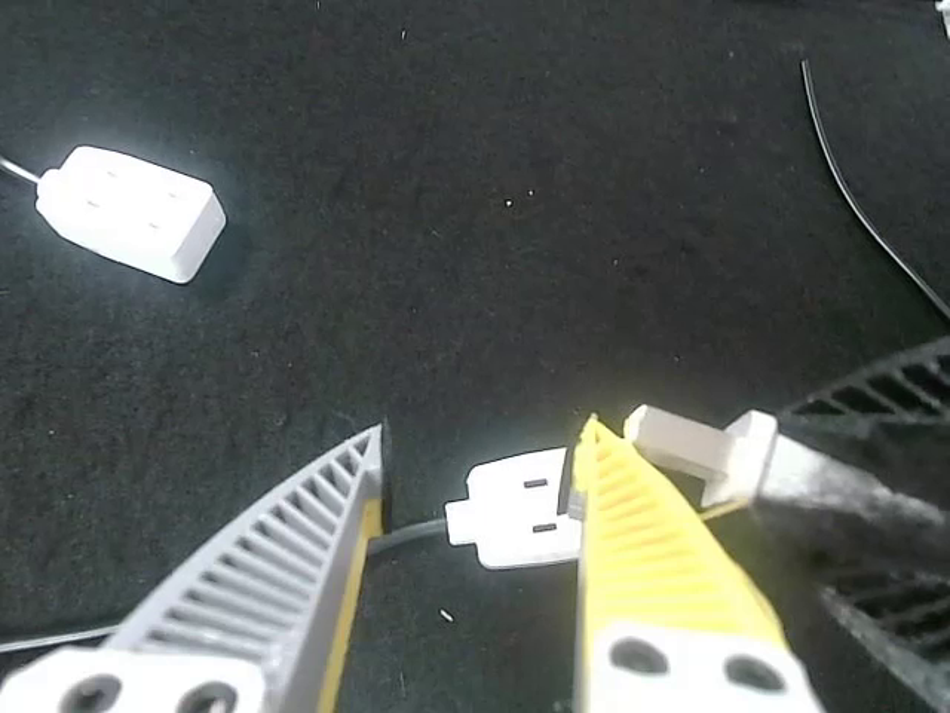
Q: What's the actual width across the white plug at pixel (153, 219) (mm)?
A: 32 mm
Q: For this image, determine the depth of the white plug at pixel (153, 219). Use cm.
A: 20.4 cm
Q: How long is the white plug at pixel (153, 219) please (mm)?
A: 55 mm
